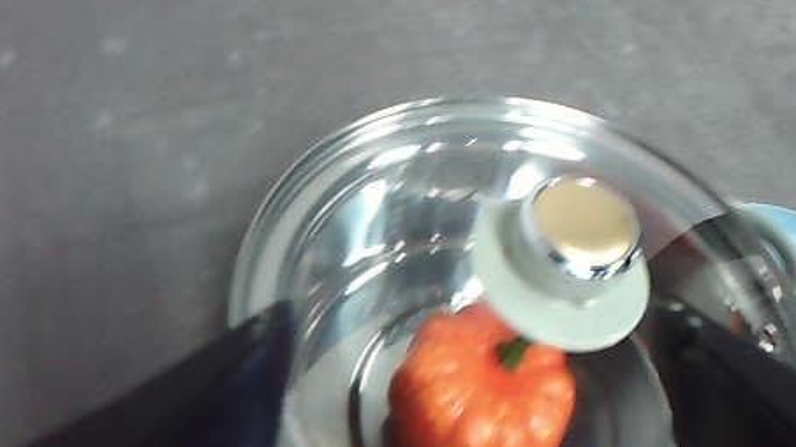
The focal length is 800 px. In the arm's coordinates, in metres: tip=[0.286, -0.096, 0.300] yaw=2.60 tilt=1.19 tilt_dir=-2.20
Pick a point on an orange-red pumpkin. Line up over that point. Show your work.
Orange-red pumpkin: pixel (479, 400)
Spot straight below the gripper: below the image
Offset right in the image ≈ 0.039 m
Offset up in the image ≈ 0.097 m
Image right, in the arm's axes = (cos(yaw), sin(yaw)) = (cos(2.60), sin(2.60)) = (-0.857, 0.516)
Image up, in the arm's axes = (-sin(yaw), cos(yaw)) = (-0.516, -0.857)
Move = offset right × image right + offset up × image up = 0.039 × (-0.857, 0.516) + 0.097 × (-0.516, -0.857) = (-0.083, -0.063) m
Goal = tip + move = (0.286, -0.096) + (-0.083, -0.063) = (0.203, -0.159) m
Distance to move = √((-0.083)² + (-0.063)²) = 0.104 m
Lined up to begin with (within 0.02 m)? 0.104 ≥ 0.02, so no
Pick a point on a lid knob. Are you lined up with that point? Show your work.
Lid knob: pixel (566, 257)
Spot straight below the gripper: below the image
Offset right in the image ≈ 0.051 m
Offset up in the image ≈ 0.101 m
Image right, in the arm's axes = (cos(yaw), sin(yaw)) = (cos(2.60), sin(2.60)) = (-0.857, 0.516)
Image up, in the arm's axes = (-sin(yaw), cos(yaw)) = (-0.516, -0.857)
Move = offset right × image right + offset up × image up = 0.051 × (-0.857, 0.516) + 0.101 × (-0.516, -0.857) = (-0.096, -0.060) m
Goal = tip + move = (0.286, -0.096) + (-0.096, -0.060) = (0.190, -0.156) m
Distance to move = √((-0.096)² + (-0.060)²) = 0.113 m
Lined up (within 0.02 m)? 0.113 ≥ 0.02, so no
